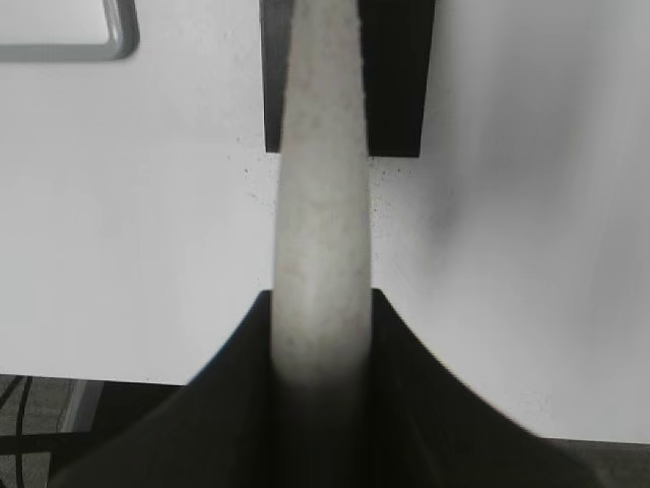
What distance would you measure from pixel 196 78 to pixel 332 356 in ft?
0.64

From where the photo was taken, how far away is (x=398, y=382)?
7.9 centimetres

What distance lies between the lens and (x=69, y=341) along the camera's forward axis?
1.041 feet

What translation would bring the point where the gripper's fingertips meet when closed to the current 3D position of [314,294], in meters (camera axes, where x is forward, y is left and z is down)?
(-0.039, 0.001, -0.014)

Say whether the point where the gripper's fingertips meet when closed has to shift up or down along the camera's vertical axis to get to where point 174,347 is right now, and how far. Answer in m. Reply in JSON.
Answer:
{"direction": "down", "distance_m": 0.051}

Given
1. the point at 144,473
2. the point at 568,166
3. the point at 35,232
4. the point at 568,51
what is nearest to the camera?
the point at 144,473

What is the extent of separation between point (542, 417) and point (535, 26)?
0.24m

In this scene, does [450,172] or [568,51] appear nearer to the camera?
[568,51]

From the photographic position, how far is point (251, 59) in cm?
23.6

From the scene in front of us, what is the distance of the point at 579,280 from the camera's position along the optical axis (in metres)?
0.28

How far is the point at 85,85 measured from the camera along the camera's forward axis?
246 mm

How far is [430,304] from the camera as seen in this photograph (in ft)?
0.95

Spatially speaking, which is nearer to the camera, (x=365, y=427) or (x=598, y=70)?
(x=365, y=427)

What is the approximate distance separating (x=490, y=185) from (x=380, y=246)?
66 millimetres

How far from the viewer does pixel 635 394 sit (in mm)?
309

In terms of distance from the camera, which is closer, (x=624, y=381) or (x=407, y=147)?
(x=407, y=147)

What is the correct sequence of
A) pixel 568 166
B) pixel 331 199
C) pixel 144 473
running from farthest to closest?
1. pixel 568 166
2. pixel 331 199
3. pixel 144 473

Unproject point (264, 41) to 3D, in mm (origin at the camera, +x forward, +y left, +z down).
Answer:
(227, 28, -84)

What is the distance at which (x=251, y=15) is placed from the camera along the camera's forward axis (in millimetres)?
228

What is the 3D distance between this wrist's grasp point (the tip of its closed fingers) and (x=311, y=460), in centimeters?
3.8

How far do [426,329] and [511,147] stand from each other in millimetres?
117

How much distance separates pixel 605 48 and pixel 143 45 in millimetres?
211

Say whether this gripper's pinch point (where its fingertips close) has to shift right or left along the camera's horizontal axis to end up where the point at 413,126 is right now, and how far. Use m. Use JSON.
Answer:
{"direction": "right", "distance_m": 0.043}

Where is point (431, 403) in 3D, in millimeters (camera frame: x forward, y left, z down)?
(74, -15, 26)

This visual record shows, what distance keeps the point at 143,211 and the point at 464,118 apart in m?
0.18

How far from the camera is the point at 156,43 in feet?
0.77

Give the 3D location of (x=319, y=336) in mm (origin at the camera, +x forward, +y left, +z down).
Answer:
(83, 1, 18)
